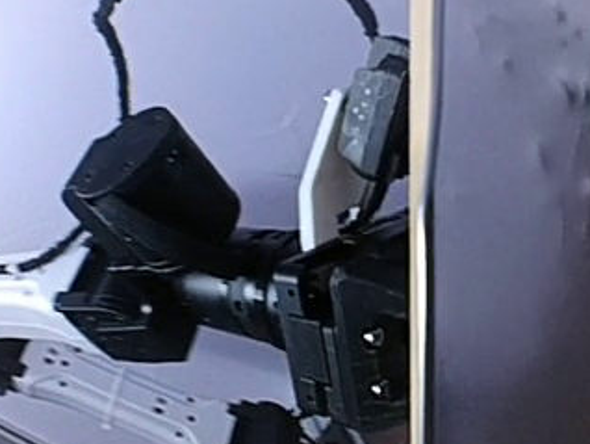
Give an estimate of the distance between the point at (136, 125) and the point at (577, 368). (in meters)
0.241 m.

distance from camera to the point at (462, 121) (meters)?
0.091 m.

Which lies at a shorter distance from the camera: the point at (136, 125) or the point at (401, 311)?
The point at (401, 311).

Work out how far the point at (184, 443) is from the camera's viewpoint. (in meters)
0.530 m.

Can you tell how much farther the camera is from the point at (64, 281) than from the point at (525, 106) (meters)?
0.279 m.

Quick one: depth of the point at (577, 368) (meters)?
0.098 m.

